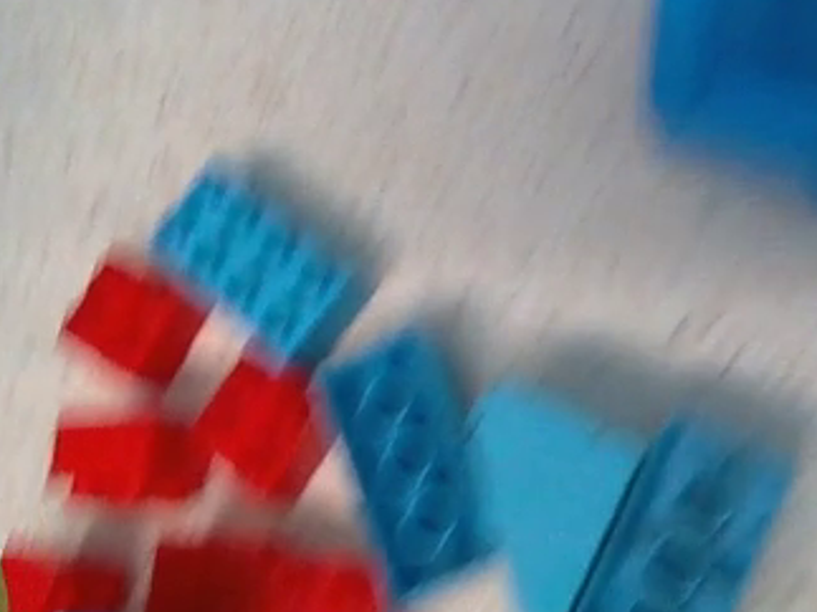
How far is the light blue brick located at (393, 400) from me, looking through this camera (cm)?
26.1 centimeters.
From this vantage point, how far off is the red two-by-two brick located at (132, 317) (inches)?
11.5 inches.
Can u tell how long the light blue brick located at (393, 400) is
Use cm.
6.0 centimeters.
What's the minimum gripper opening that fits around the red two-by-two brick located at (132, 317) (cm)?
3.5 centimeters.
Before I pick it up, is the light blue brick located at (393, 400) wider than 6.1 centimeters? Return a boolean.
False
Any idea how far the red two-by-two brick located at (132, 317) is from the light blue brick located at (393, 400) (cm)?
8.7 centimeters.
